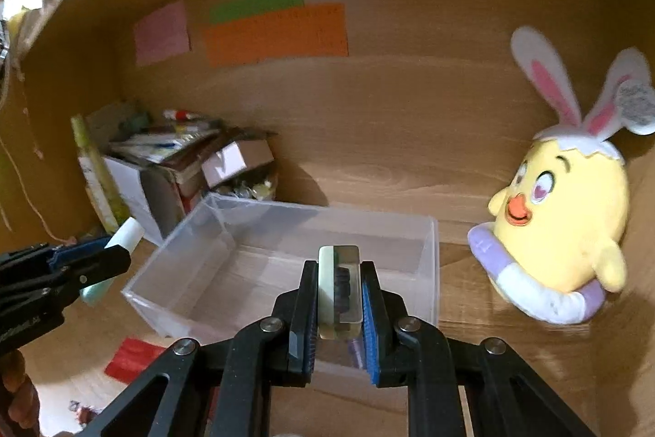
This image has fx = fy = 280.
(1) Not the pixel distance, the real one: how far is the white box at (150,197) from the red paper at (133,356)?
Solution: 7.9 in
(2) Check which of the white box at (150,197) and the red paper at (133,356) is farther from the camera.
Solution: the white box
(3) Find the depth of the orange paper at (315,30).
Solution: 11.0 in
